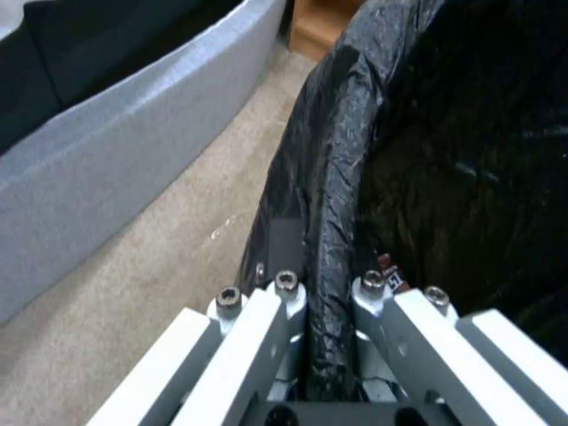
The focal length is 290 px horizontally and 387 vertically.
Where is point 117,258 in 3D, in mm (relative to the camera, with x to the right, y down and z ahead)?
(-283, 58, 488)

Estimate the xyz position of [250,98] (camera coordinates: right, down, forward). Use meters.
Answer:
(-0.088, -0.227, 0.759)

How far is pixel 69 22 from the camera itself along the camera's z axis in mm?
327

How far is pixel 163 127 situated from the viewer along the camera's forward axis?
0.494m

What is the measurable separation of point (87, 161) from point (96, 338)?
195 millimetres

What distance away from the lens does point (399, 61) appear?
12.9cm

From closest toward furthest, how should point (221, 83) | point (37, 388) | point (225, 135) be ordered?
point (37, 388)
point (221, 83)
point (225, 135)

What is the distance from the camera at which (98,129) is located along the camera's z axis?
395mm

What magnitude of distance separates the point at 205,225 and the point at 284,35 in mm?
616

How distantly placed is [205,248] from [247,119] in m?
0.300

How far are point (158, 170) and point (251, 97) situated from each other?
32.1 centimetres

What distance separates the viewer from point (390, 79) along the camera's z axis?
125 millimetres

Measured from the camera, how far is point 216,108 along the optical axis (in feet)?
2.004

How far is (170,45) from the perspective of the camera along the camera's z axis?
1.554 feet

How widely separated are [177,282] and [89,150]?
7.84 inches

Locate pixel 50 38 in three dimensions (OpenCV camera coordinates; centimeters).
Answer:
(-26.2, -14.7, 31.9)

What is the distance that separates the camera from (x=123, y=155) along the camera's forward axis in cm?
44.5

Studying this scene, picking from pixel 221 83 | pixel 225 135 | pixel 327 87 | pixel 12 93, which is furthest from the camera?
pixel 225 135

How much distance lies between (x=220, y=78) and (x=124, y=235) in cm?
29.1

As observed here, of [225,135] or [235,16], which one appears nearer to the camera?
[235,16]

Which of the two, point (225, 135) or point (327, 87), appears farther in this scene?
point (225, 135)

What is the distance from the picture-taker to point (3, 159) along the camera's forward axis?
32.8cm

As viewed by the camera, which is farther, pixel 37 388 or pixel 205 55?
pixel 205 55
